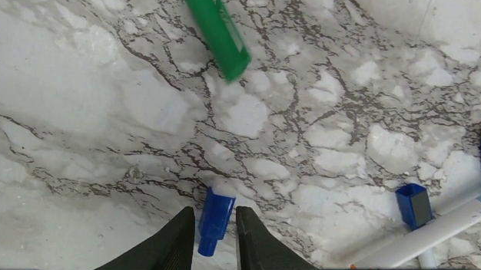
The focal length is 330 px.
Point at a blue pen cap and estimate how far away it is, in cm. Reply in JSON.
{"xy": [412, 196], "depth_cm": 19.0}
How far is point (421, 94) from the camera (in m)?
0.19
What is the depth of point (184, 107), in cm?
16.0
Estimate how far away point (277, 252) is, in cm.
9.1
